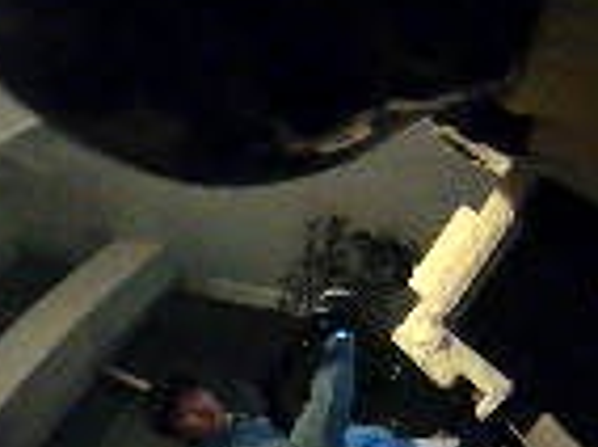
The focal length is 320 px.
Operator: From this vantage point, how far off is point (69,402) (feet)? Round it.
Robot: 6
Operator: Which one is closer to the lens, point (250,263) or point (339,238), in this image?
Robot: point (339,238)
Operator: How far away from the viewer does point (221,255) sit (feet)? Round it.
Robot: 9
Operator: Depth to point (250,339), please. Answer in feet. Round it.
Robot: 8
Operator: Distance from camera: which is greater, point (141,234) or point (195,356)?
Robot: point (141,234)
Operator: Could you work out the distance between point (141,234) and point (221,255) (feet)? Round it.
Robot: 3
